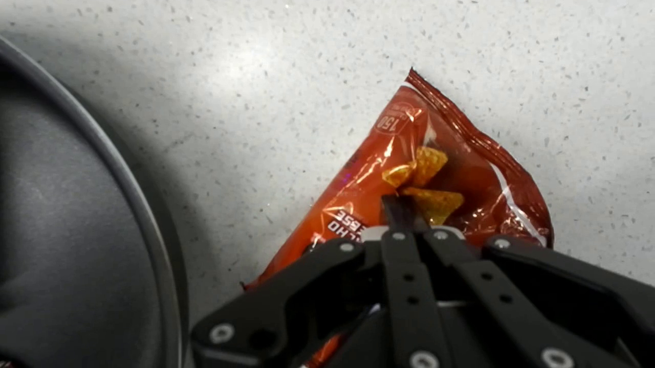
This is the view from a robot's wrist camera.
Query: Depth to the surface at (420, 175), please. Roughly is fine.
Result: 17 cm
Query: Depth estimate for the surface at (524, 301), please. Roughly is fine.
Result: 8 cm
Query: From this vantage point, how far off is the bag seen at (375, 153)? Roughly is fine.
Result: 17 cm
Query: Tell me the distance from the camera to the surface at (252, 96). Roughly is fine.
Result: 20 cm
Query: For this image, determine the depth of the surface at (515, 210). Roughly is fine.
Result: 16 cm
Query: From the bag seen at (375, 153), how far is the surface at (399, 44)? Roughly is fine.
Result: 7 cm
Query: Give me the depth of the surface at (399, 44). Roughly is fine.
Result: 21 cm
Query: Does the surface at (418, 261) appear deeper in the image than the surface at (232, 207)? True or false?
Result: false
